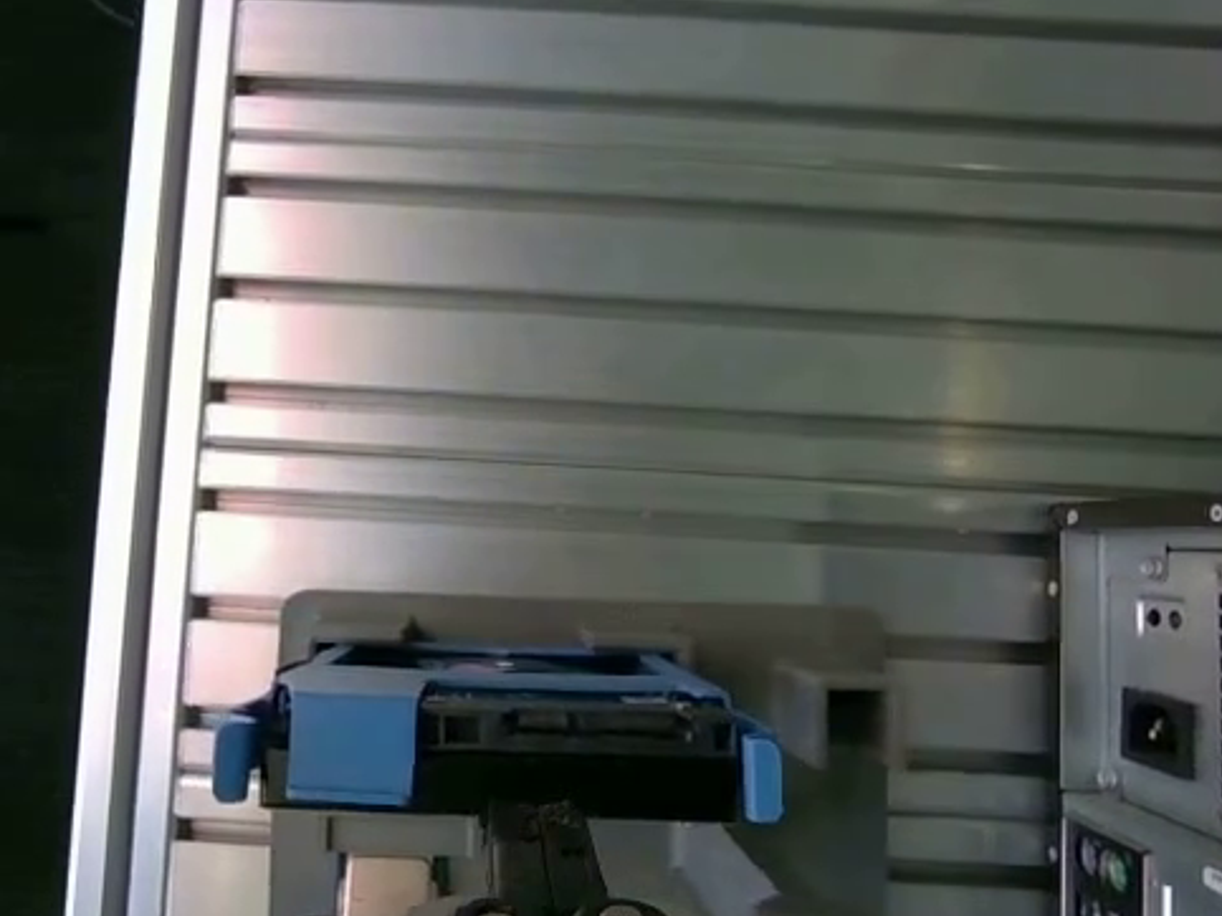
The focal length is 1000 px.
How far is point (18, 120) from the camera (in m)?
1.211
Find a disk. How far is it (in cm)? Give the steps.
Pixel: (504, 732)
Opposite edges: (216, 722), (775, 737)
Apparent span = √((775 - 216)² + (737 - 722)²) = 559 px
True span ≈ 11.3 cm
Depth = focal length × true span / apparent span = 1000 × 11.3 / 559 = 20.2 cm
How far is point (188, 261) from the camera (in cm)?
37.5
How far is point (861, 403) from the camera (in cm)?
37.0
